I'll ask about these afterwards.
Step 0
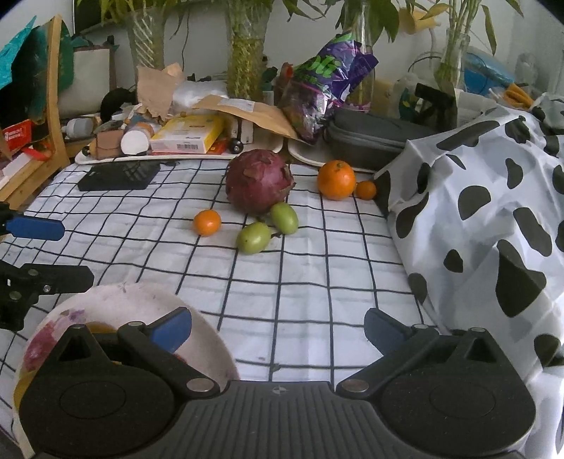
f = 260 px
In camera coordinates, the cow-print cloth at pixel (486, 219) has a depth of 23.4 cm.
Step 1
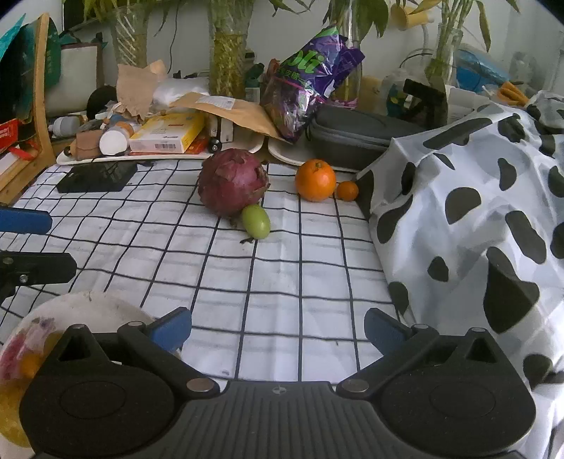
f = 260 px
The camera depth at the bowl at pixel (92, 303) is 17.6 cm.
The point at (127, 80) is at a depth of 35.9 cm.
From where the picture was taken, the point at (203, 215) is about 30.0 cm away.
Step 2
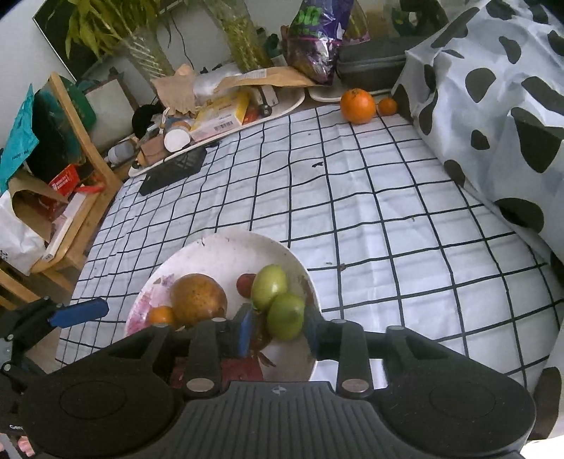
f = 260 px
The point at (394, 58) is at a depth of 29.1 cm.
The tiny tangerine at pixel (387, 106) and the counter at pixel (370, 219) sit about 20.3 cm from each other.
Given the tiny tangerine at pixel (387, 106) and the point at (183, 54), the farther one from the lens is the point at (183, 54).
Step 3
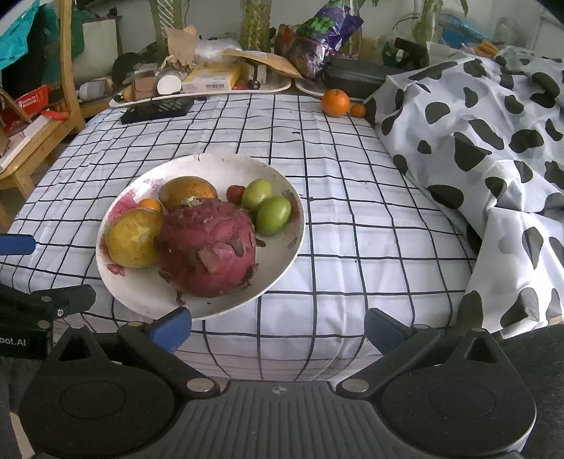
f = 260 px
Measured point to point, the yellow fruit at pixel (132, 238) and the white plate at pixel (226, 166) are 14.6 cm apart.
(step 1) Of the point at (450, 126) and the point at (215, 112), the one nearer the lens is the point at (450, 126).
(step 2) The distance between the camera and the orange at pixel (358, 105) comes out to 31.0 cm.
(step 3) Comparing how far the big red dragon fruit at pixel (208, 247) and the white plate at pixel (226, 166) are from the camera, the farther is the white plate.
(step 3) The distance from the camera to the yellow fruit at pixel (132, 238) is 19.2 cm.
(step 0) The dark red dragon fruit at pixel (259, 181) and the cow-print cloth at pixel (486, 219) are 26.5 cm apart.
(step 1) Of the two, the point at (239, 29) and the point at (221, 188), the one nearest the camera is the point at (221, 188).
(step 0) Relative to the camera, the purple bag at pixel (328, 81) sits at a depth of 37.1 cm.
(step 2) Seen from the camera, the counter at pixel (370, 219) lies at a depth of 24.1 cm.
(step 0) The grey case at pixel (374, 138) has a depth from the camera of 33.7 cm.
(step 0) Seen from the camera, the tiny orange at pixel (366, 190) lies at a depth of 34.3 cm.
